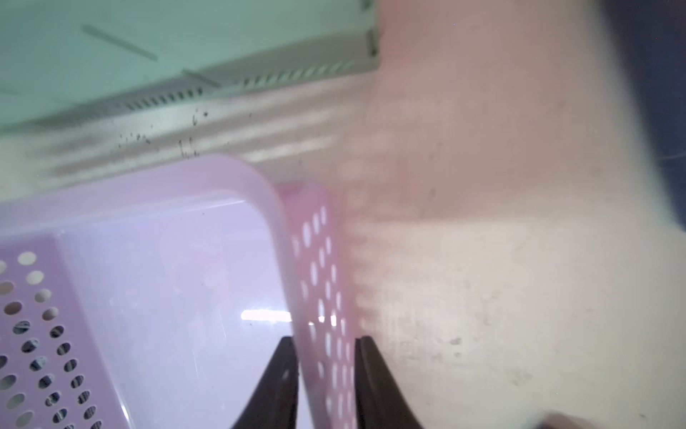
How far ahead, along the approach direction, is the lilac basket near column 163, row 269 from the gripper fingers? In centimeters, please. About 7.2 centimeters.
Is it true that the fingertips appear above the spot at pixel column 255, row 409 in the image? Yes.
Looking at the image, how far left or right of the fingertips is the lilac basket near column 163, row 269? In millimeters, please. Best guess: 122 millimeters to the left.
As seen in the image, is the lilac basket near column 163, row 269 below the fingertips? No.
